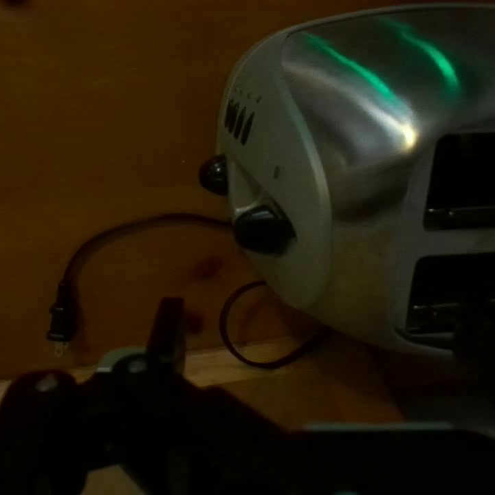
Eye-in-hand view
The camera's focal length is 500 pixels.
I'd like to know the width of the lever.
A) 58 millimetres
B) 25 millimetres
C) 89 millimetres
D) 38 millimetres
B) 25 millimetres
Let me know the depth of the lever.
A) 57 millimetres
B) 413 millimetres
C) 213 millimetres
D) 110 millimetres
C) 213 millimetres
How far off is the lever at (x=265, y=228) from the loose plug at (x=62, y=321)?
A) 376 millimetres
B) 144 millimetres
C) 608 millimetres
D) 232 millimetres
D) 232 millimetres
